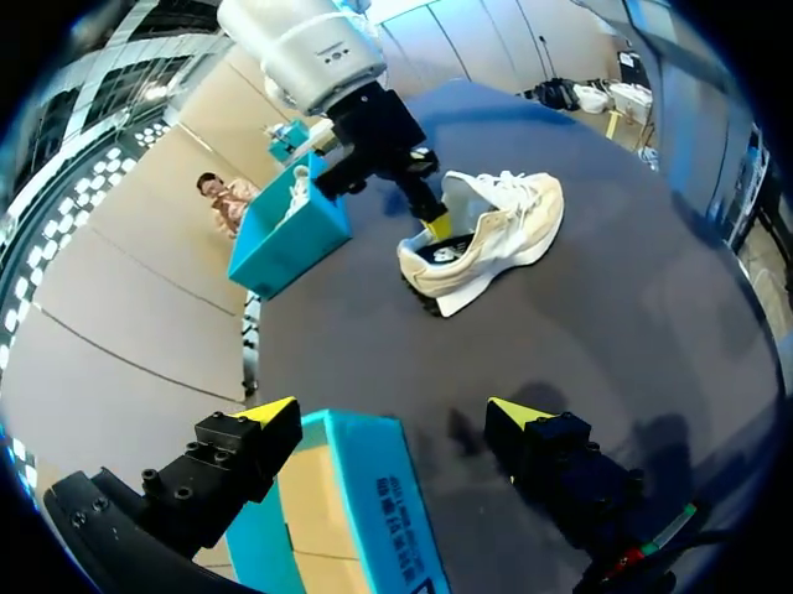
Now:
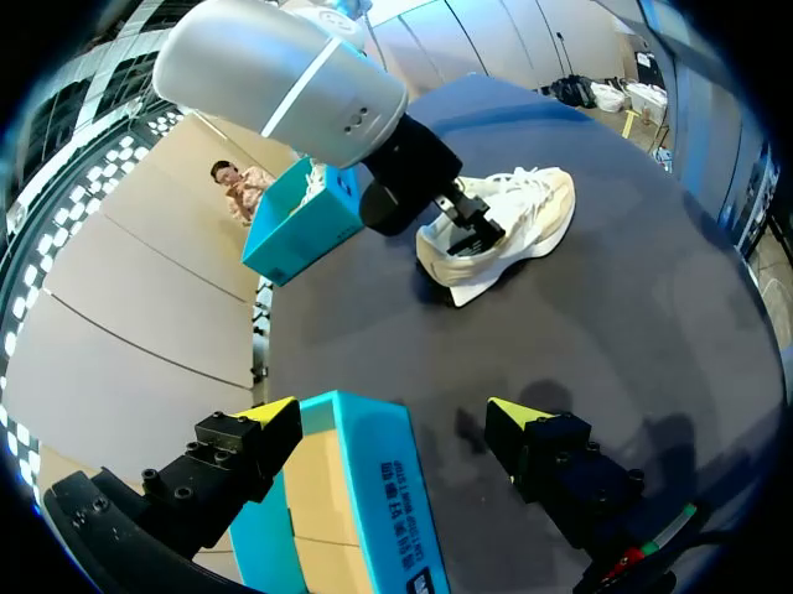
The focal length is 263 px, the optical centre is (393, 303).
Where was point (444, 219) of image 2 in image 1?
[427, 235]
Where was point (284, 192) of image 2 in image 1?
[269, 204]
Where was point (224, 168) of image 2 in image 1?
[210, 181]
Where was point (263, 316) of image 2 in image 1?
[252, 329]
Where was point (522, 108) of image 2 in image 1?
[505, 110]
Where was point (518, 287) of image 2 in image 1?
[506, 294]
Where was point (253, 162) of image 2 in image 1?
[238, 174]
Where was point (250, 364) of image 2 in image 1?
[241, 377]
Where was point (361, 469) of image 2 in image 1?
[356, 486]
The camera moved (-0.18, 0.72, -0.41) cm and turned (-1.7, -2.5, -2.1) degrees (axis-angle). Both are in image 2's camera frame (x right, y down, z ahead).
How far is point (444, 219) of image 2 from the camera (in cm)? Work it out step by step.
Same point in image 1: (427, 235)
Lens distortion: small
Corrected for the turn = (427, 235) rotated by (1.7, 2.5, 2.1) degrees = (442, 228)
Disparity in y = 228 - 219 = 9 px, too small to triangulate
Depth ≈ 35.4 cm
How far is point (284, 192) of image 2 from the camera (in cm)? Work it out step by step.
Same point in image 1: (269, 204)
Lens distortion: too large to triangulate
Depth ≈ 80.3 cm
